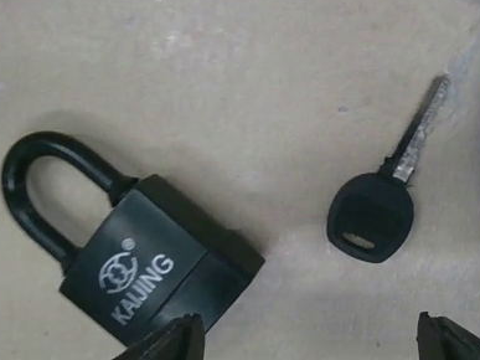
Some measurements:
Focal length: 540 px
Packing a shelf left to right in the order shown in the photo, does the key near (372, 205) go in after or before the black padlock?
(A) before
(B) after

B

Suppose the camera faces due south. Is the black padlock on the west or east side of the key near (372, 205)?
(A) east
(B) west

A

